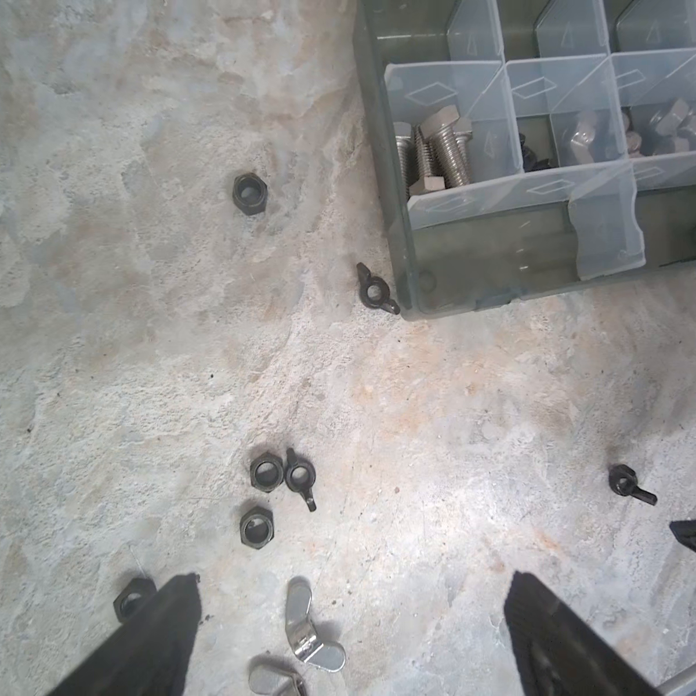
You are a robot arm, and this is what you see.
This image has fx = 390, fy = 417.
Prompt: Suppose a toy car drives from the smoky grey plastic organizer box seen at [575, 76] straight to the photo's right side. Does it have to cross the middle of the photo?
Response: no

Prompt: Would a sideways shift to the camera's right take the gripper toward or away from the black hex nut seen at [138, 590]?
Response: away from

